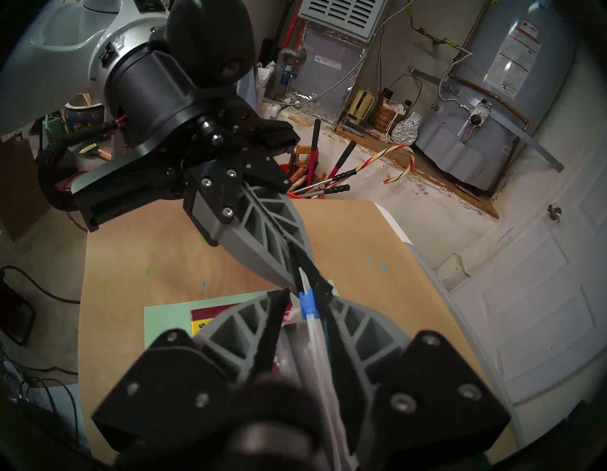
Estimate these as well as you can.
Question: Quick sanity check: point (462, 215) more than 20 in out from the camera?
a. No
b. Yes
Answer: b. Yes

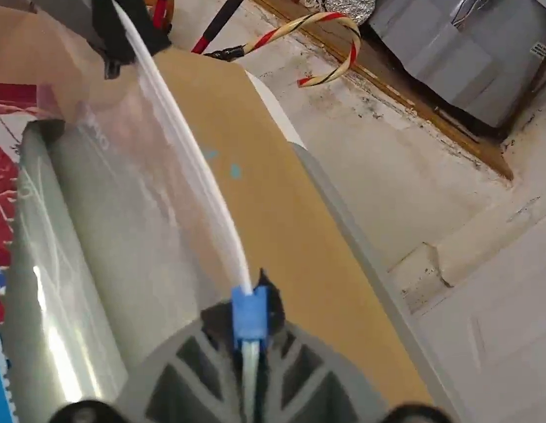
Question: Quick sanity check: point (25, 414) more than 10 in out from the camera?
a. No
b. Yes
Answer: a. No

